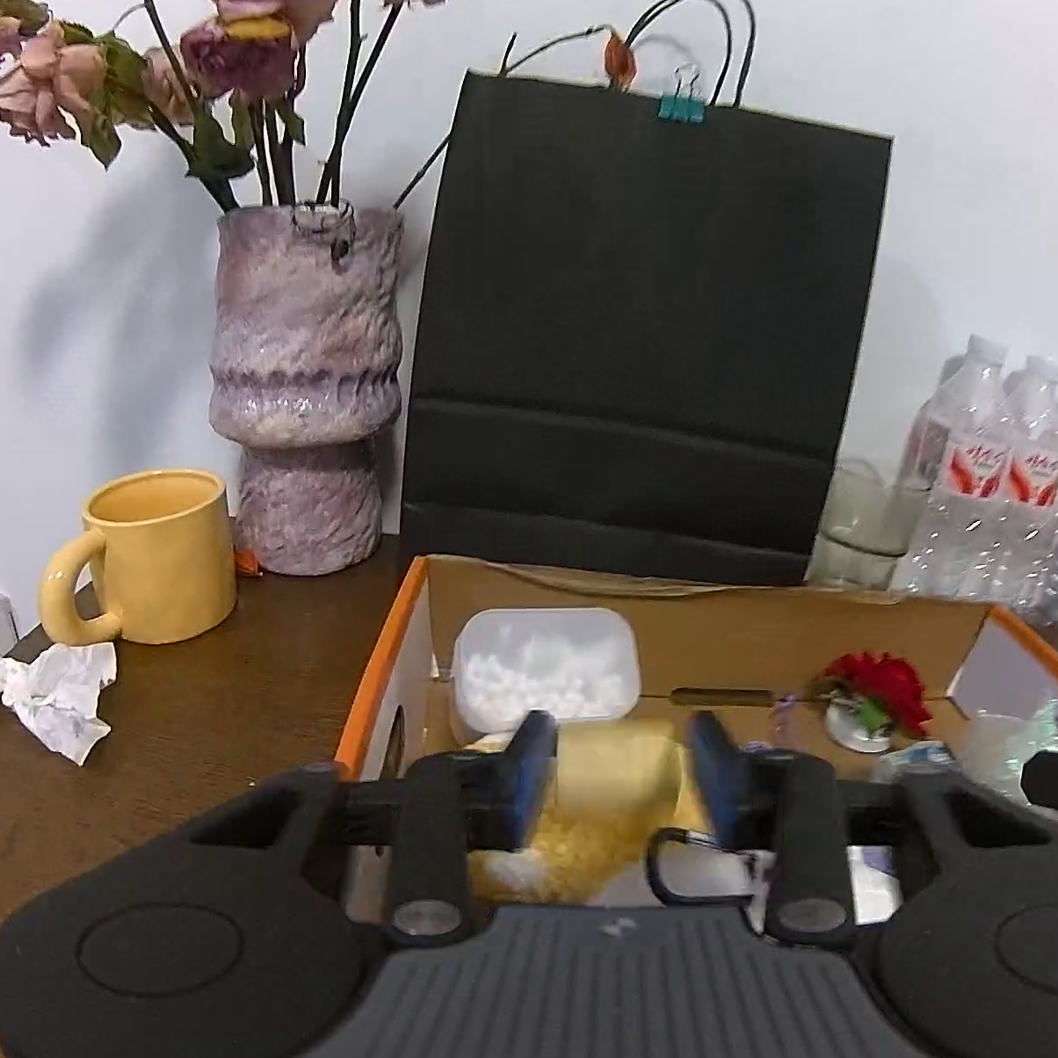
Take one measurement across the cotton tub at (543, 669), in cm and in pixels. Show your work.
Actual span ~ 7.0 cm
Edge pixels: (449, 679), (637, 652)
Span in pixels = sqrt((637 - 449)**2 + (679 - 652)**2) = 190 px
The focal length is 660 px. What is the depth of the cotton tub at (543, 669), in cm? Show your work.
Depth = focal length * actual span / span in pixels = 660 * 7.0 / 190 = 24.3 cm
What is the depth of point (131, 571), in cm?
28.6
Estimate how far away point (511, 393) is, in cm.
36.2
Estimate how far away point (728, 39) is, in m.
0.356
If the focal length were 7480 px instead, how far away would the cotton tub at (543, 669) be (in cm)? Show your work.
Depth = focal length * actual span / span in pixels = 7480 * 7.0 / 190 = 275.6 cm
